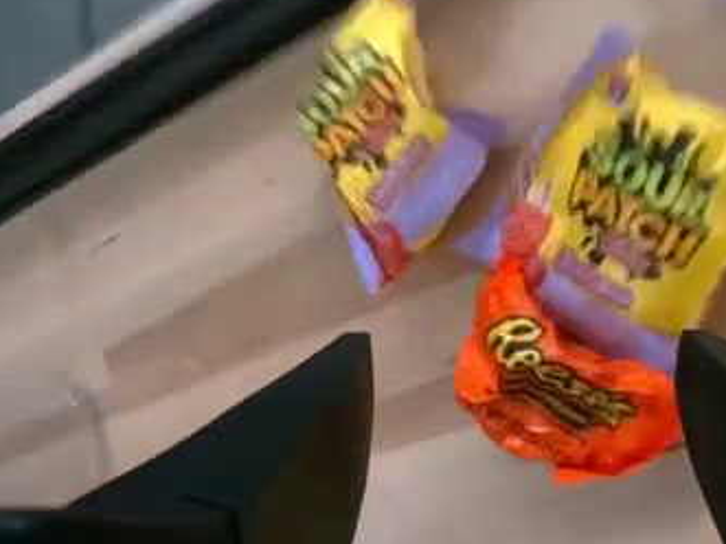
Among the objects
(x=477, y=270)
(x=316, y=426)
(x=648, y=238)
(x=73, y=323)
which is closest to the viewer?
(x=316, y=426)

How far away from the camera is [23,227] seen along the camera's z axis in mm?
322

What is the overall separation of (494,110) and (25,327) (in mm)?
222

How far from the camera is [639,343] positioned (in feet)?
0.577

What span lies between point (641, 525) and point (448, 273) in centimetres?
9.2

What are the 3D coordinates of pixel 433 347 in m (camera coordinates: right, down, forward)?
(0.023, 0.024, 0.226)

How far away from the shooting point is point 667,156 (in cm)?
17.0

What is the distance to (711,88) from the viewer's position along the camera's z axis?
182 mm

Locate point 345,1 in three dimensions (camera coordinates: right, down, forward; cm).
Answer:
(-0.5, -9.0, 23.5)

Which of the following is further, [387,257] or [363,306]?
[363,306]

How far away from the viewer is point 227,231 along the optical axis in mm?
267

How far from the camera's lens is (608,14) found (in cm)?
19.6

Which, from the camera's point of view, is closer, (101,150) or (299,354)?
(299,354)

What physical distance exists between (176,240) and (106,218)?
37 millimetres

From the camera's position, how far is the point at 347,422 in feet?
0.291

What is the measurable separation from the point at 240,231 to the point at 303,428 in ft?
0.642

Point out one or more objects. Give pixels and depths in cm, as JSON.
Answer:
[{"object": "orange packet", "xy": [553, 382], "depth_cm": 18.1}]

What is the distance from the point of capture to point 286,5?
0.795 ft
